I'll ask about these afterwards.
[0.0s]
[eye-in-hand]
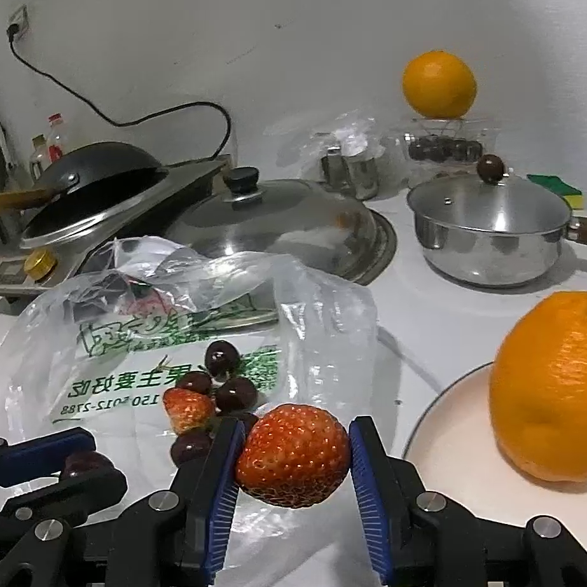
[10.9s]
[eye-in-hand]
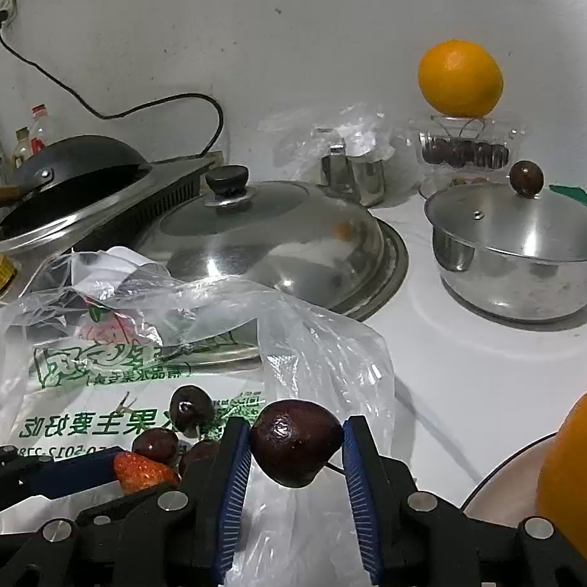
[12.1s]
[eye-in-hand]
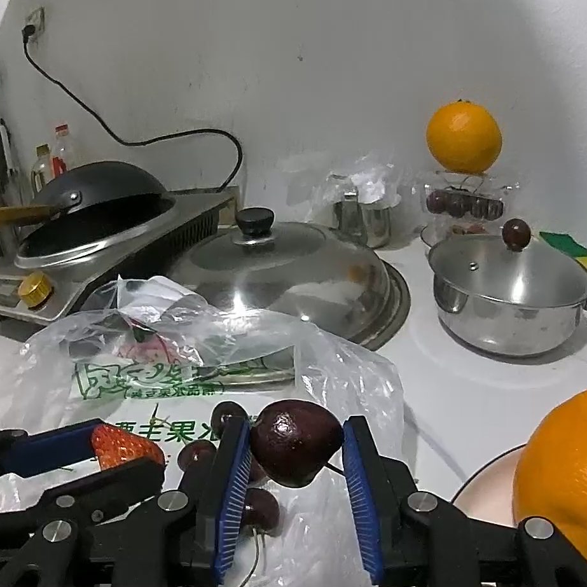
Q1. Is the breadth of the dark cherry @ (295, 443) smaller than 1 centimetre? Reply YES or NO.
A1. NO.

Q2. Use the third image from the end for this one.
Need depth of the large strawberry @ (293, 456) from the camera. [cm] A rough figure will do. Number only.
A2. 10

